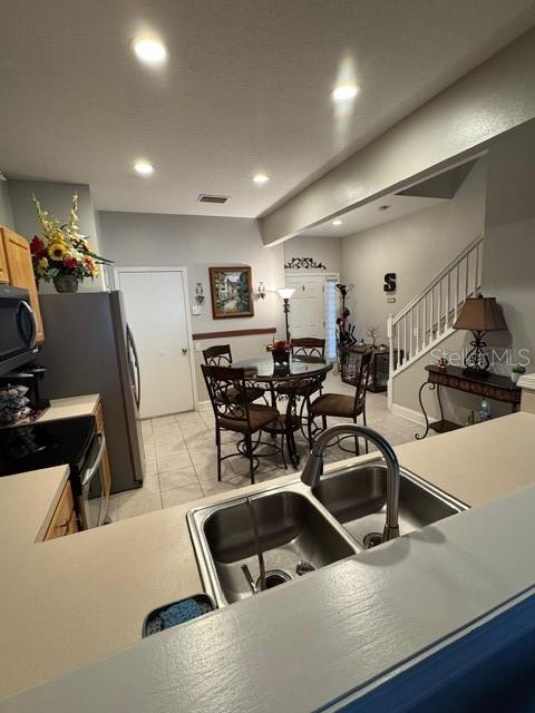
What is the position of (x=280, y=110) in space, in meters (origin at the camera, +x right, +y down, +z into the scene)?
(0.08, -1.63, 2.24)

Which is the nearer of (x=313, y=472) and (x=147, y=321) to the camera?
(x=313, y=472)

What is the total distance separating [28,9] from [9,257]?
1.13m

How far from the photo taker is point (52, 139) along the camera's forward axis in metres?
2.45

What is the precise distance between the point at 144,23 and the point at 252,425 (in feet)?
8.38

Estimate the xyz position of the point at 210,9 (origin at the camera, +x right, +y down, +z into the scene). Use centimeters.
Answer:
(-25, -149, 145)

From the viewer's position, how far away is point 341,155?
297 cm

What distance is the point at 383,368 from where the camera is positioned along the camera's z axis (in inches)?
211

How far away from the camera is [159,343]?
15.5 feet

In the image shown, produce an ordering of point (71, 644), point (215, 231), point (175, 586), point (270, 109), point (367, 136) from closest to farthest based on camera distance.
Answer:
point (71, 644) → point (175, 586) → point (270, 109) → point (367, 136) → point (215, 231)

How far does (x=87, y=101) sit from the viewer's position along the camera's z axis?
2.03 metres

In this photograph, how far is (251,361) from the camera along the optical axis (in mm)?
3869

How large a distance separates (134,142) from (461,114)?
222 centimetres

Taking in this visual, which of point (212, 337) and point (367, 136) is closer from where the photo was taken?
point (367, 136)

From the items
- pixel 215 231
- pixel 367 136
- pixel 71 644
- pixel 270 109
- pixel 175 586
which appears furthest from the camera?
pixel 215 231

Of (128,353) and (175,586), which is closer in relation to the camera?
(175,586)

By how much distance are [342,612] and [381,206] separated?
4912 mm

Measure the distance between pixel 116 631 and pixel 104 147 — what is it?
304 cm

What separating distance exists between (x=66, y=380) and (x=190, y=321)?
2.30m

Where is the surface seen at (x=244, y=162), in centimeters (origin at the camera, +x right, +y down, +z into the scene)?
(-20, -172, 298)

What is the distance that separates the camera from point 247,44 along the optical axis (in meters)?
1.66

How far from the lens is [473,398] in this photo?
3400 millimetres

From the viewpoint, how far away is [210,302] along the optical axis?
4.91 metres
